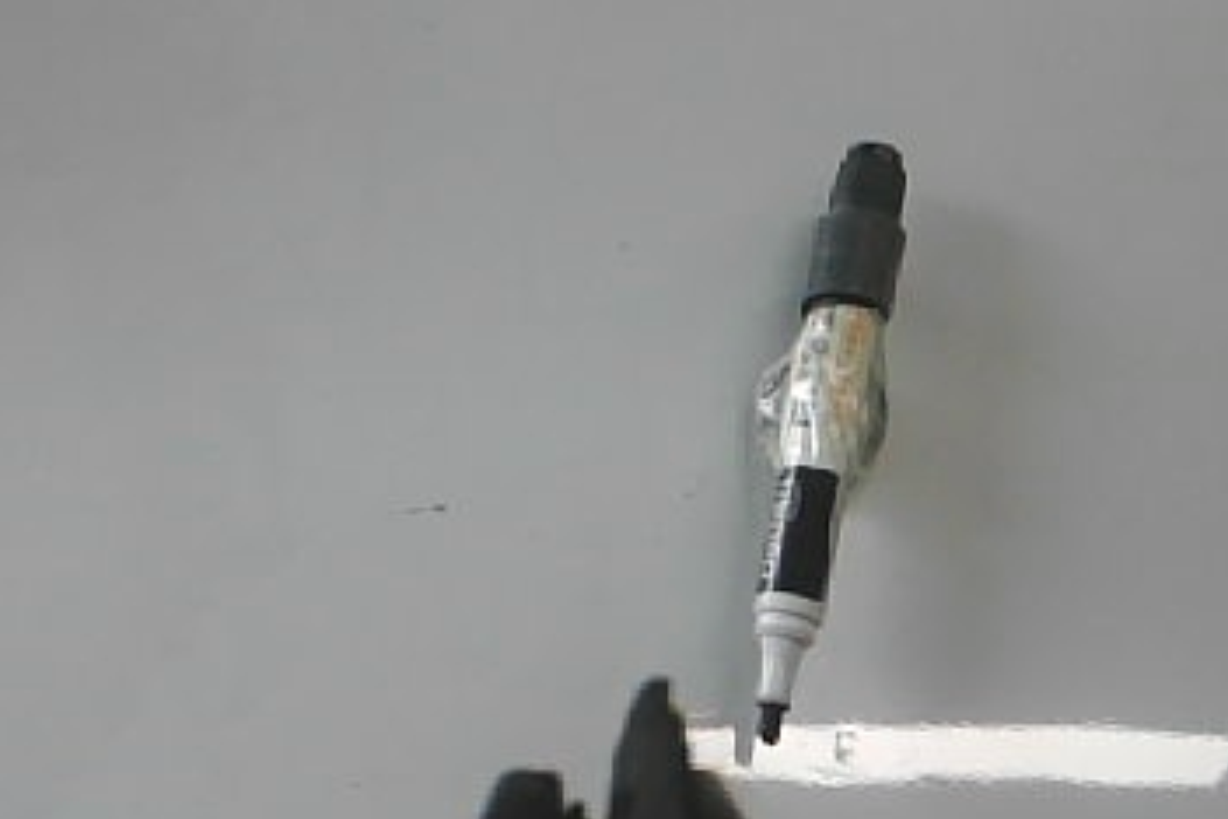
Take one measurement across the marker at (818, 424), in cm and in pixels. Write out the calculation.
Real span ≈ 12.6 cm
Edges: (788, 707), (849, 150)
Span in pixels = √((849 − 788)² + (707 − 150)²) = 560 px
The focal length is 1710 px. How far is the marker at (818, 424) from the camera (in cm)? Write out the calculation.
Distance = focal length × real span / span in pixels = 1710 × 12.6 / 560 = 38.5 cm
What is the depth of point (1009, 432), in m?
0.40
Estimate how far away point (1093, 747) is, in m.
0.38
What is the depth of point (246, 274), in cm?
39.6
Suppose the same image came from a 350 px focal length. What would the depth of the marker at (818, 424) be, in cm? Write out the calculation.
Distance = focal length × real span / span in pixels = 350 × 12.6 / 560 = 7.9 cm
